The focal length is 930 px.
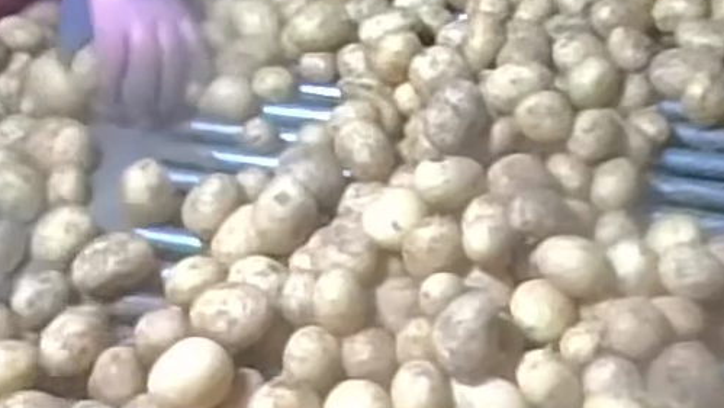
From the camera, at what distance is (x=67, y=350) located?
63.4cm

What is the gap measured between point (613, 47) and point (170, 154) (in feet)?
1.276

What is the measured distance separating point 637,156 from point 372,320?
0.811 feet

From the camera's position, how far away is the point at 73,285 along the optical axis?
0.694 metres

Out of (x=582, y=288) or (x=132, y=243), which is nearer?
(x=582, y=288)

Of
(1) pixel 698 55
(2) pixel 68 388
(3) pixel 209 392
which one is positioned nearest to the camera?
(3) pixel 209 392

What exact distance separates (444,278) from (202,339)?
158mm

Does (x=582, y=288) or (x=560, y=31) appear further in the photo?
(x=560, y=31)

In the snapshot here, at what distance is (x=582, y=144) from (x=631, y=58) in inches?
5.20

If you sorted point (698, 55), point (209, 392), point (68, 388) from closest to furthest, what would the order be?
point (209, 392)
point (68, 388)
point (698, 55)

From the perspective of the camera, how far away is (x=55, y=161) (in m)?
0.778

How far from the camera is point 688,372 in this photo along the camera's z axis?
55.2cm

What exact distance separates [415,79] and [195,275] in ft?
0.766

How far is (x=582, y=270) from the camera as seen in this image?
0.599 m

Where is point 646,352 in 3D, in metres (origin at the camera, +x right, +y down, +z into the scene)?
(0.173, 0.090, 0.564)

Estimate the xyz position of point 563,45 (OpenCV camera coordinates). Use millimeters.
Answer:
(172, -135, 784)

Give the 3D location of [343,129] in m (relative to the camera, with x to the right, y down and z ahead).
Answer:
(-0.014, -0.058, 0.729)

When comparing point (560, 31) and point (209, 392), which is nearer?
point (209, 392)

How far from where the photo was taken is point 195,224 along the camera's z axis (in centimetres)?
71.5

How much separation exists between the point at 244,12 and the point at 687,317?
19.97 inches

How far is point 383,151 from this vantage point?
2.342 ft

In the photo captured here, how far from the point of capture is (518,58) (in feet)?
2.488

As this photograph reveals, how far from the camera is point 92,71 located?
792mm
